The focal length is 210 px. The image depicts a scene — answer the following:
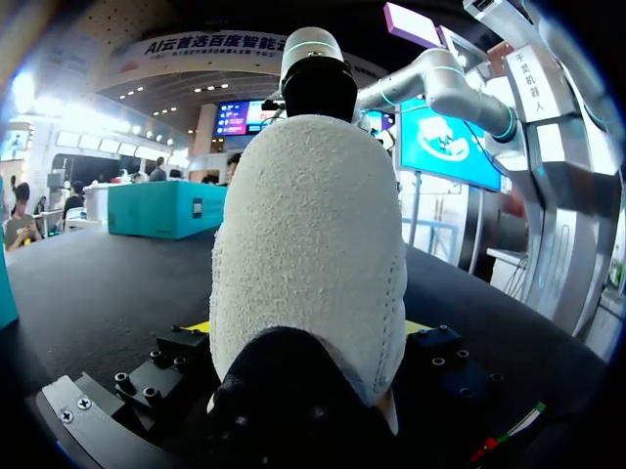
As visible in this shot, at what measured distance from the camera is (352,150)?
2.44 inches

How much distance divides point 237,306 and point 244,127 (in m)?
7.151

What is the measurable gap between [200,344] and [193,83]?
7.347 metres

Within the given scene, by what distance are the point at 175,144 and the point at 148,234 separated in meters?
7.365

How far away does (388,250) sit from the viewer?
0.195 feet

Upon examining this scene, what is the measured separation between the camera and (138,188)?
14.76 inches

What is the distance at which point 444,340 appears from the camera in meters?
0.065

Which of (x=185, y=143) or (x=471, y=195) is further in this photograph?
(x=185, y=143)

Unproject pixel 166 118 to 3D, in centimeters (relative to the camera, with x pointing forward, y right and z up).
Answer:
(486.8, -493.6, 412.4)

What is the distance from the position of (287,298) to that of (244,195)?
0.111ft

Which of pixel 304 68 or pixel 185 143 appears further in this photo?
pixel 185 143

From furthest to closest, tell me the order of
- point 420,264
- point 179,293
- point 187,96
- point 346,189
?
point 187,96, point 420,264, point 179,293, point 346,189

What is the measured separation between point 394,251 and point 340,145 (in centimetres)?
3.8

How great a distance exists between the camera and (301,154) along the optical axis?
60 mm

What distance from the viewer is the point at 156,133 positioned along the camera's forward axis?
15.720 ft

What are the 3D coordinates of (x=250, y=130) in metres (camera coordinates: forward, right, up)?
(5.842, -1.957, 3.528)

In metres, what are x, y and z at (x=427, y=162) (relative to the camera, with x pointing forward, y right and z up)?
(1.330, 0.894, 0.589)

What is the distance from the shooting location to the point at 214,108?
5496mm

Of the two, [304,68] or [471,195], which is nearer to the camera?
[304,68]

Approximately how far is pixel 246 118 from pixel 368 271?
724.1 centimetres

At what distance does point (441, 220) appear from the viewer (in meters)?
3.178

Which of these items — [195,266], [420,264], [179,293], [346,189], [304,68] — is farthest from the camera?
[420,264]

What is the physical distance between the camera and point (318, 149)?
0.060 metres
